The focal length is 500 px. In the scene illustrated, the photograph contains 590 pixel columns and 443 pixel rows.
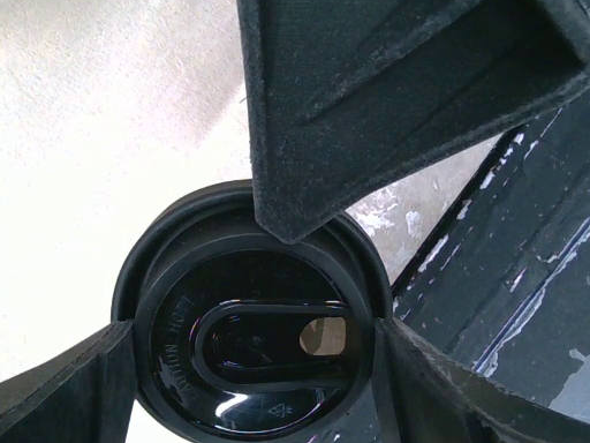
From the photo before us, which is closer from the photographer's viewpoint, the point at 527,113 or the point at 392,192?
the point at 527,113

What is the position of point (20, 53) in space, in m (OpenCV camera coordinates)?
(-0.122, -0.074, 0.219)

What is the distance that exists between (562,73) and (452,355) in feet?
0.700

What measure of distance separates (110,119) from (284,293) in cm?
13.9

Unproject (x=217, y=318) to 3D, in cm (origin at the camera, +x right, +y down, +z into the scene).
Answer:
(-2.2, 2.7, 13.7)

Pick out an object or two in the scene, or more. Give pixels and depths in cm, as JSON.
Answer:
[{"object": "lid", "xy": [272, 405], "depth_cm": 14.4}]

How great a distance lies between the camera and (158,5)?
0.735ft

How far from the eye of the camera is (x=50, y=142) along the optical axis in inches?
8.90

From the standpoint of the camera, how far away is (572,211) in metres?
0.262

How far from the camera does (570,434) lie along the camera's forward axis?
2.70 inches

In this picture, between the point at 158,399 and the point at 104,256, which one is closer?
the point at 158,399

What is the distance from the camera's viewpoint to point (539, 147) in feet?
0.841

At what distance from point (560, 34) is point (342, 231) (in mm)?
80

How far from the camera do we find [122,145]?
231mm

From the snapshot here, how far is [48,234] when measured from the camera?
232 mm

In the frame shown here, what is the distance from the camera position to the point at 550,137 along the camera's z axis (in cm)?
25.6

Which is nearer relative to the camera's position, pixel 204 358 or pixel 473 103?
pixel 473 103

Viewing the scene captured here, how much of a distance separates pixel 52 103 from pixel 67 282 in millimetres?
84
